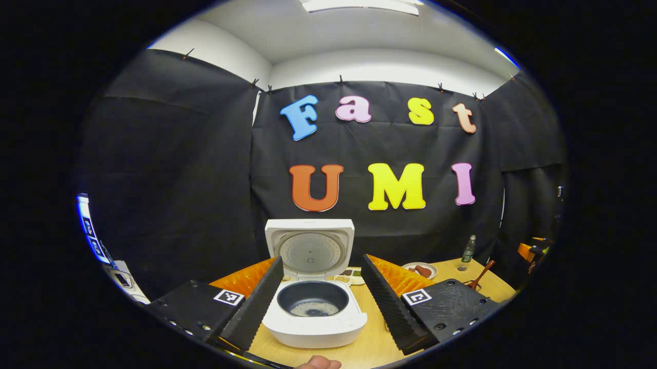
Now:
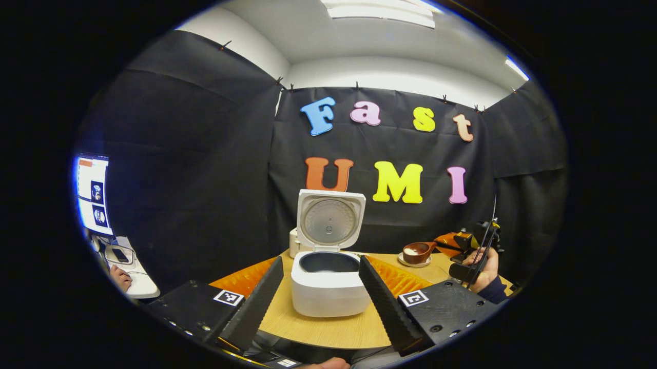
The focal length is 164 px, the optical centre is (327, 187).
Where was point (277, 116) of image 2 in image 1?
[255, 122]
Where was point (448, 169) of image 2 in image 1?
[453, 166]
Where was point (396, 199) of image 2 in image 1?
[395, 205]
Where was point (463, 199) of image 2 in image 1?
[470, 199]
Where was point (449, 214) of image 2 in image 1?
[456, 217]
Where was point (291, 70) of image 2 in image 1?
[272, 71]
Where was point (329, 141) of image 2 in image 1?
[314, 145]
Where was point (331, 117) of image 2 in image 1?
[315, 117]
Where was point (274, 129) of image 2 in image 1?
[253, 137]
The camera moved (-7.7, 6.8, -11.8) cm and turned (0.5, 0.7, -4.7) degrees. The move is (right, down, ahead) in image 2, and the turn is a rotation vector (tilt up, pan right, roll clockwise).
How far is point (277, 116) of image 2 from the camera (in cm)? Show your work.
Match in image 1: (255, 122)
Lens distortion: too large to triangulate
Estimated depth ≈ 105.4 cm
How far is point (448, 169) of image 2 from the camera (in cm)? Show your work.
Match in image 1: (453, 166)
Lens distortion: too large to triangulate
Estimated depth ≈ 86.0 cm
